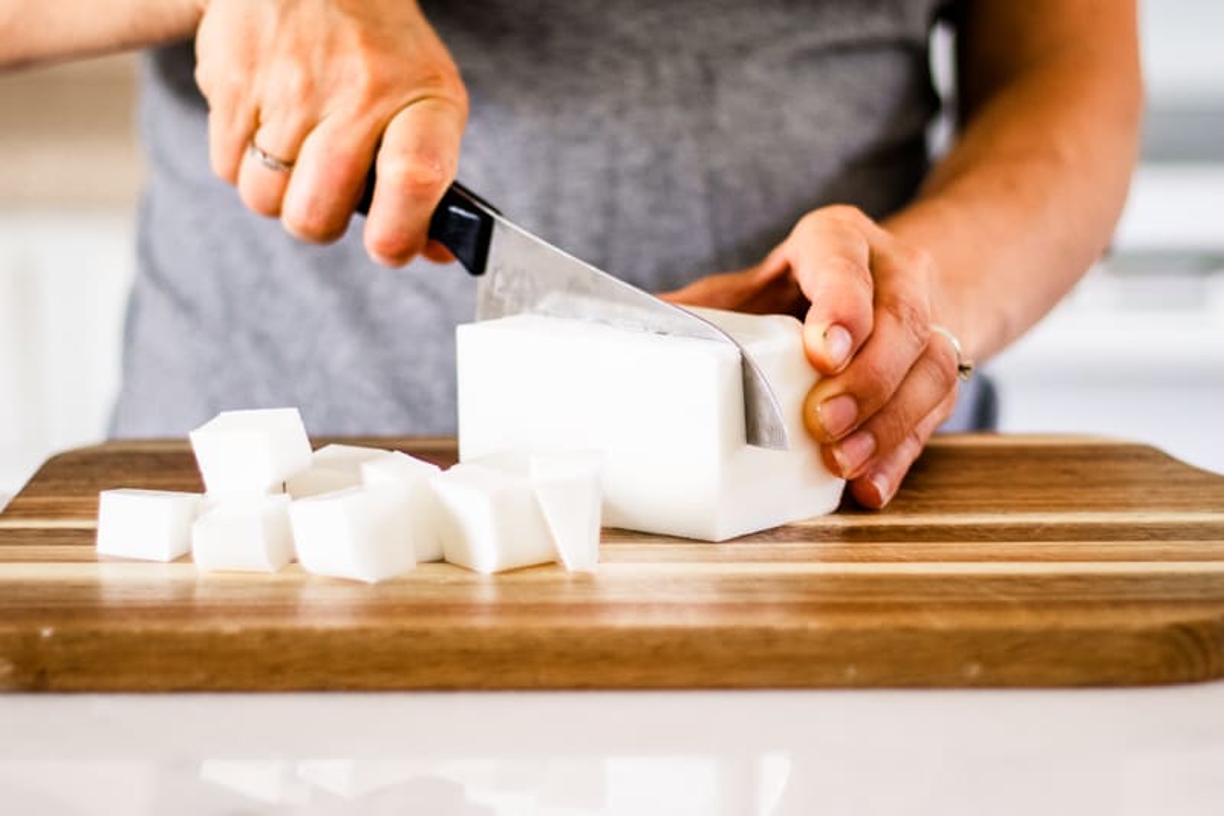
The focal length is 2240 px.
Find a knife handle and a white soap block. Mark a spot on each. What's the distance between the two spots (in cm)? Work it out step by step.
Knife handle: pixel (453, 224), depth ≈ 73.4 cm
White soap block: pixel (651, 417), depth ≈ 67.7 cm
Difference in the image plane ≈ 9.0 cm
Depth difference = 73.4 - 67.7 = 5.7 cm
Distance = √(difference in the image plane² + depth difference²) = √(9.0² + 5.7²) = 10.7 cm
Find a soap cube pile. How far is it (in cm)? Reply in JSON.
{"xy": [355, 505], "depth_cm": 61.5}
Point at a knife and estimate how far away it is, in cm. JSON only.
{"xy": [577, 293], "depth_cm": 71.9}
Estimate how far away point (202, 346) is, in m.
0.90
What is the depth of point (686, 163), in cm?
87.9
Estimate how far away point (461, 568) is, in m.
0.64
